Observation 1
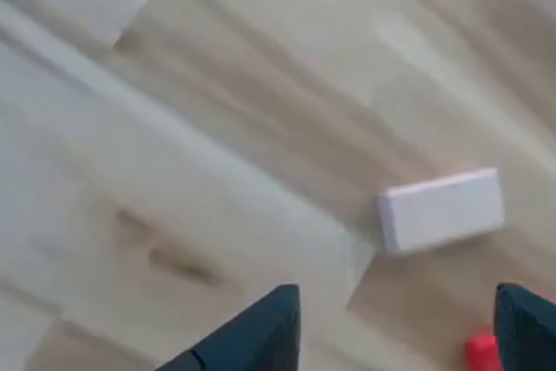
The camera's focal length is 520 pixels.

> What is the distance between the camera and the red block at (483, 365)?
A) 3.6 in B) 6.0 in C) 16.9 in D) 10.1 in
D)
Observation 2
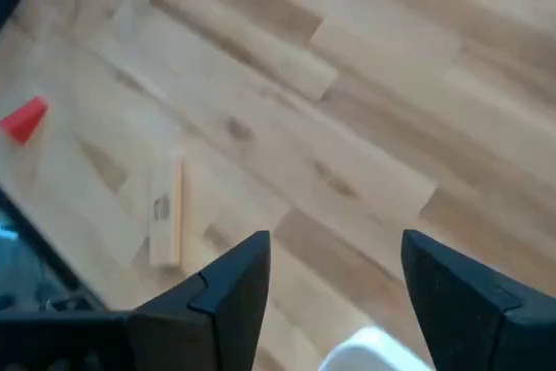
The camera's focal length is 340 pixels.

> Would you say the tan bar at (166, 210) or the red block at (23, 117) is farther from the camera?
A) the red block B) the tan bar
A)
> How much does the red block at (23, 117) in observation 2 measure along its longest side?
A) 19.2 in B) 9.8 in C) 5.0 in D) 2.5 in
D)
